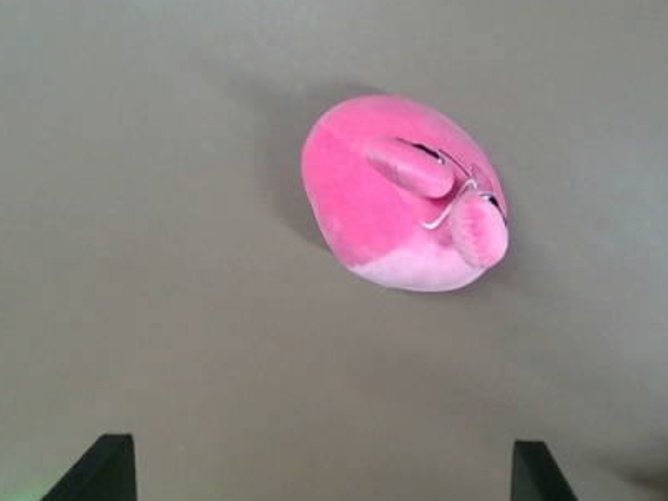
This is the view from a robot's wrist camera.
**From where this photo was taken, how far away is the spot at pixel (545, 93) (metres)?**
Close to 0.573 metres.

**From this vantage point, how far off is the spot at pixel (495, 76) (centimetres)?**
It's roughly 57.2 centimetres from the lens.

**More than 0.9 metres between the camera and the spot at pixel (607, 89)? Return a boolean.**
False

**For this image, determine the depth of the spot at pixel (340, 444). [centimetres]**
About 66.1 centimetres from the camera.

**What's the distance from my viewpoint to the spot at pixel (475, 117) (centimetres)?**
58.2 centimetres from the camera.

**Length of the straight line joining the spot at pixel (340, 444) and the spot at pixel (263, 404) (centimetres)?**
My estimate is 9.0 centimetres.

